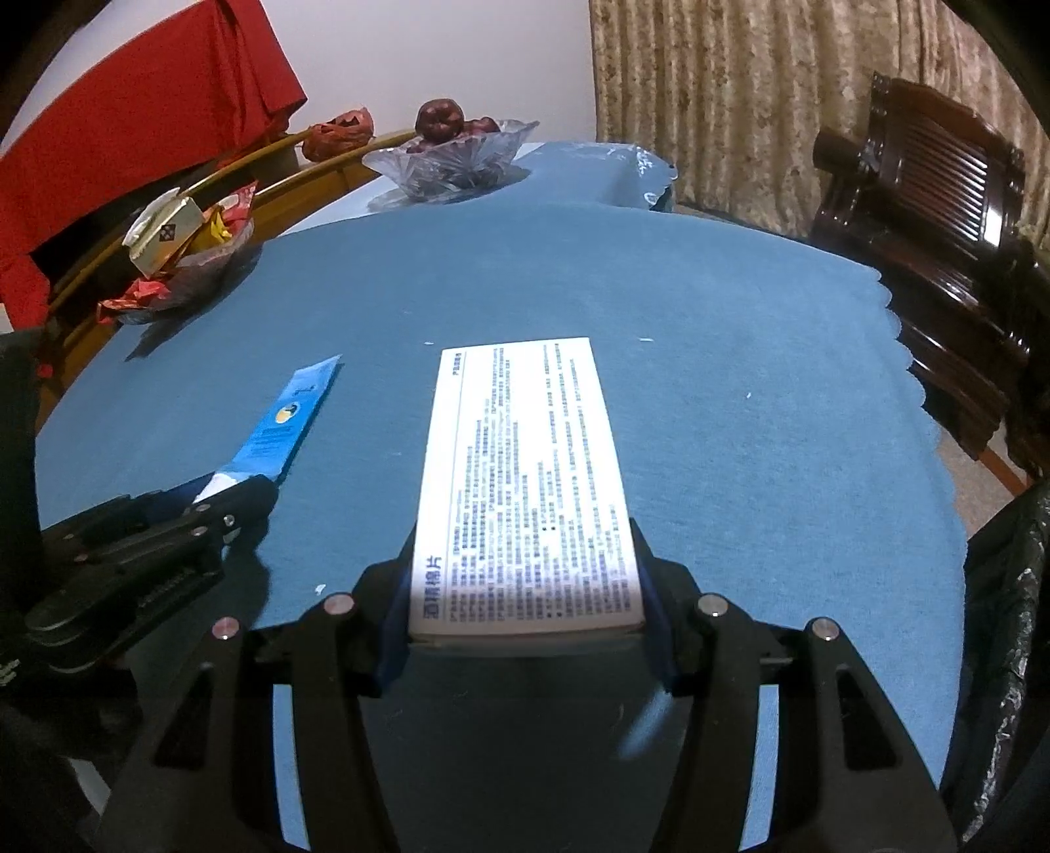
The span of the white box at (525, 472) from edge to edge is 5.5 centimetres.
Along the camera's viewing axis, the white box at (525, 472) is 10.9 centimetres out.
